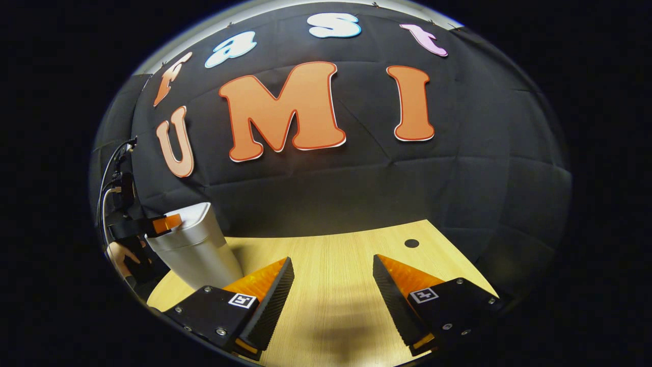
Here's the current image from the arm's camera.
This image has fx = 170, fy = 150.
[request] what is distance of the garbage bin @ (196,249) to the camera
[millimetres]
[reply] 248 mm from the camera.
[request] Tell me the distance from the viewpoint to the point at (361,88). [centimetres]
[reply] About 37.5 cm from the camera.
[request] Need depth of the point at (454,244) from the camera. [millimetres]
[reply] Somewhere near 581 mm.
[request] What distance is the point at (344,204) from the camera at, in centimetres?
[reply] Its depth is about 52.9 cm.
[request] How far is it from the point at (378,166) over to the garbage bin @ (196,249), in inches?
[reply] About 21.5 in.
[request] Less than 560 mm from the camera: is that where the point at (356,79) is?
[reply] Yes.
